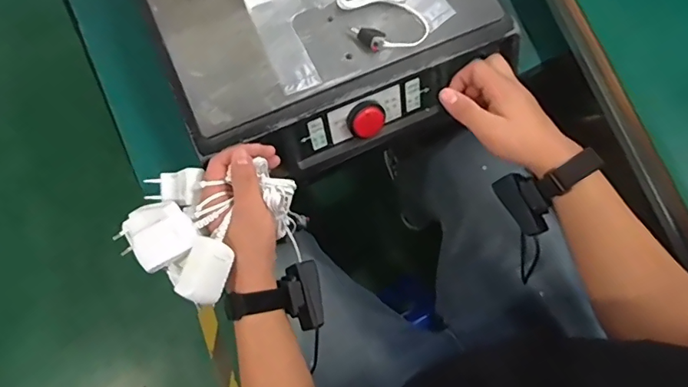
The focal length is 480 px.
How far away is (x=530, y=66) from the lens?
0.650m

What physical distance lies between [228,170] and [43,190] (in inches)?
39.22

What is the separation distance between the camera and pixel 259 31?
0.530 m

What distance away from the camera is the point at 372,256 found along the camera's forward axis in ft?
4.043

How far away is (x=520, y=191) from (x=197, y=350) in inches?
35.89

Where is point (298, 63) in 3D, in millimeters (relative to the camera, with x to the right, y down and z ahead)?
(-50, -139, 525)

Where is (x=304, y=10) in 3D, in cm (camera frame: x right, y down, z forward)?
(-4.5, -20.1, 54.1)

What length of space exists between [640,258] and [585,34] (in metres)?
0.253

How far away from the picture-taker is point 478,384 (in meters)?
0.481

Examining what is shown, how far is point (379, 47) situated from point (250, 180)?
203 mm

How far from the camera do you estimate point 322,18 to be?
54.2 cm

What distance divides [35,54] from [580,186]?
4.084 feet

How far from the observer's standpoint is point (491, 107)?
1.771 feet

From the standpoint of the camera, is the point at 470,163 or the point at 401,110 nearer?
the point at 401,110

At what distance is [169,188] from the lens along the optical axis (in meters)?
0.510

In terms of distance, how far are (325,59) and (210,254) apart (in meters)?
0.245

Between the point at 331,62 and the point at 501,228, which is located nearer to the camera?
the point at 331,62

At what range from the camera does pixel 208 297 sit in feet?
1.418

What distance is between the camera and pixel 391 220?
124.9cm

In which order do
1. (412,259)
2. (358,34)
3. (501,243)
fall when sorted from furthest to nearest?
(412,259)
(501,243)
(358,34)

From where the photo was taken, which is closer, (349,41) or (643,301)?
(643,301)

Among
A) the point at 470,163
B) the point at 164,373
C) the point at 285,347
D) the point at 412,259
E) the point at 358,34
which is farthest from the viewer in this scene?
the point at 412,259

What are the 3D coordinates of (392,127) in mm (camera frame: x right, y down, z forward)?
(57, -79, 591)
